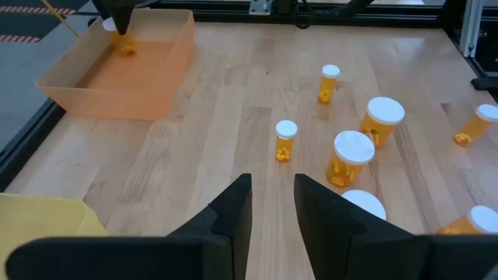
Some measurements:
Operator: For moving the broad round white cap @ (384,108) to the bottle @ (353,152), state the direction in the image: up or down. Return JSON.
Robot: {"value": "down"}
Operator: Looking at this wrist camera image, in which direction, left or right, would the broad round white cap @ (384,108) have to be shifted to sit in line with the gripper? Return JSON.
Robot: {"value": "left"}
Operator: if the gripper shifts left, is it moving toward the bottle? Return JSON.
Robot: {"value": false}
